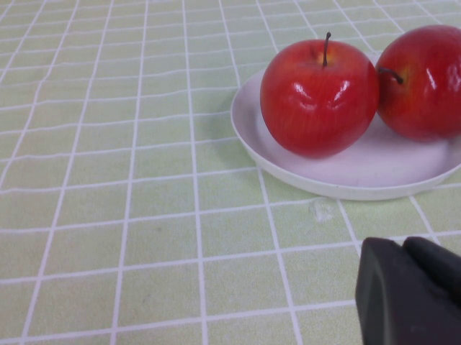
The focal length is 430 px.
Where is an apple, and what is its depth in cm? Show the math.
Pixel: (318, 98)
Edge pixels: (287, 149), (348, 44)
Size in pixels = sqrt((348 - 287)^2 + (149 - 44)^2) = 121 px
Actual size: about 8.1 cm
Distance = focal length * actual size / size in pixels = 430 * 8.1 / 121 = 28.8 cm
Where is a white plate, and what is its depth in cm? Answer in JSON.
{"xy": [359, 177], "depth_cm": 30.5}
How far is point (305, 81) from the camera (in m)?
0.28
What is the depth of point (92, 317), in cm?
23.8
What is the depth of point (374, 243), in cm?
10.8
